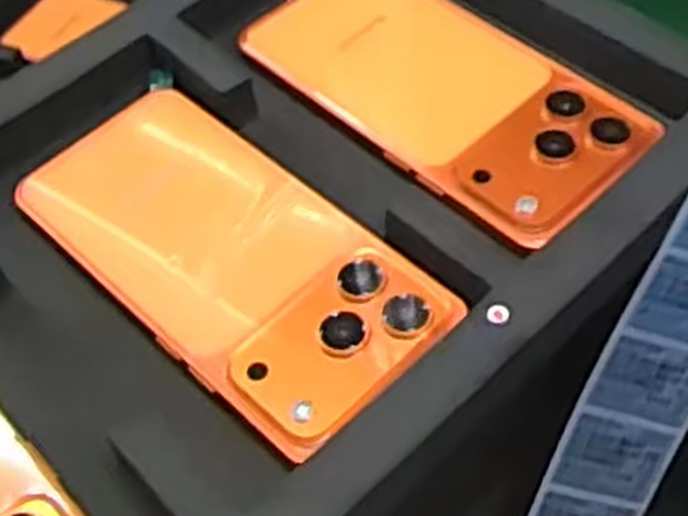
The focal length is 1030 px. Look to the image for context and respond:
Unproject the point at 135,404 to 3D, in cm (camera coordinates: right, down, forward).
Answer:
(-6.4, 4.5, 32.0)

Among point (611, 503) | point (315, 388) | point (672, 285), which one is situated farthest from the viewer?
point (611, 503)

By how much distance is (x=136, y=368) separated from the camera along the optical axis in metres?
0.33

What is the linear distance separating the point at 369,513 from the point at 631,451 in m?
0.15

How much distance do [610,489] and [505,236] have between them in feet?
0.42

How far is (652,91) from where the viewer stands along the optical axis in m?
0.38

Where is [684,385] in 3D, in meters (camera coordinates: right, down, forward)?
(0.127, 0.047, 0.387)

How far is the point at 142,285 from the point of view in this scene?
352mm

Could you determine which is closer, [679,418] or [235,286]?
[235,286]

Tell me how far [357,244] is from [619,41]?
0.437 ft

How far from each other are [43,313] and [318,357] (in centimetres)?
9.9

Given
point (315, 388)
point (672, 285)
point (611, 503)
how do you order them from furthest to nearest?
point (611, 503) → point (672, 285) → point (315, 388)

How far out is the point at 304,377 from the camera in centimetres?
32.3

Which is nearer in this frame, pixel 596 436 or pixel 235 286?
pixel 235 286

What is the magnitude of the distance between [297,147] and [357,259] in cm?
7.0

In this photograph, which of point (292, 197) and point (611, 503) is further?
point (611, 503)

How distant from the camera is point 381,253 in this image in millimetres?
347

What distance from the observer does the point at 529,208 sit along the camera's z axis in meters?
0.35

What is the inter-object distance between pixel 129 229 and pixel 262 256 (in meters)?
0.05

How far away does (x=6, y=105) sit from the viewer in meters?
0.39

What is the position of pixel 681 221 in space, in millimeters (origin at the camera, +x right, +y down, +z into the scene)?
(114, -12, 349)

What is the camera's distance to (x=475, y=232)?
1.121ft

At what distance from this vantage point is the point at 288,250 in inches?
13.92
